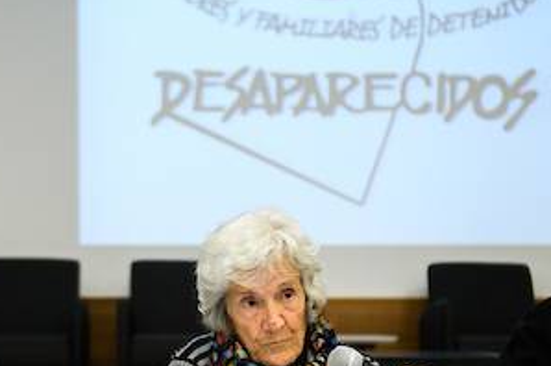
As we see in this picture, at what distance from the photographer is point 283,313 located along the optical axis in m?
1.98

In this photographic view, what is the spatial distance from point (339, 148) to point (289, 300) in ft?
13.3

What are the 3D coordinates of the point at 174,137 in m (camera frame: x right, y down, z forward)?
(-0.59, -0.26, 5.95)

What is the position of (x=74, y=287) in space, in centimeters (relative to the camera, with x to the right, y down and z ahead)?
(-114, 59, 571)

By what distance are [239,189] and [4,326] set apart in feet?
5.10

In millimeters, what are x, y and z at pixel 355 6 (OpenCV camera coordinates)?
(468, -1035, 6131)

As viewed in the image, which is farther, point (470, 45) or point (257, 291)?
point (470, 45)

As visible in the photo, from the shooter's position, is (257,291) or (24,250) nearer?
(257,291)

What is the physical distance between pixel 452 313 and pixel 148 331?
1702 mm

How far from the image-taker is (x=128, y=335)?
5332 millimetres

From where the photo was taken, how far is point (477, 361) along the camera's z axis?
4242mm

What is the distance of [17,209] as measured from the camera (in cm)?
609

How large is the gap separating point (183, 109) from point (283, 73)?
62 cm

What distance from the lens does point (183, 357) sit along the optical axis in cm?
206

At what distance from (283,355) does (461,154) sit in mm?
4250

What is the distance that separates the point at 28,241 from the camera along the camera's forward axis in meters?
6.08

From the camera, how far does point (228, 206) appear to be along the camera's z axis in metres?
5.96

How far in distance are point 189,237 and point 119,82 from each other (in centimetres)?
100

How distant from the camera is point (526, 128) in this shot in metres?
6.10

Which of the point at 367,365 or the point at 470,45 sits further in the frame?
the point at 470,45

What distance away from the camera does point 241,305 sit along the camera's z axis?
6.64 feet
